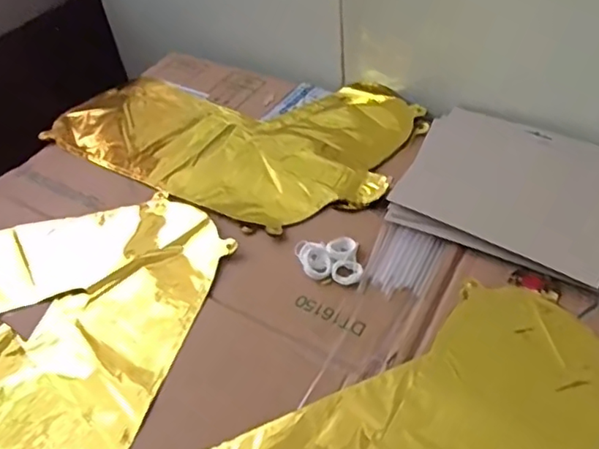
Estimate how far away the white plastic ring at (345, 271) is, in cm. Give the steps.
Edge pixels: (330, 273), (363, 273)
Physical size ≈ 2.9 cm
Size in the image = 363 - 330 = 33 px
Focal length ≈ 580 px
Distance from the camera = focal length · physical size / size in the image = 580 · 2.9 / 33 = 51.0 cm
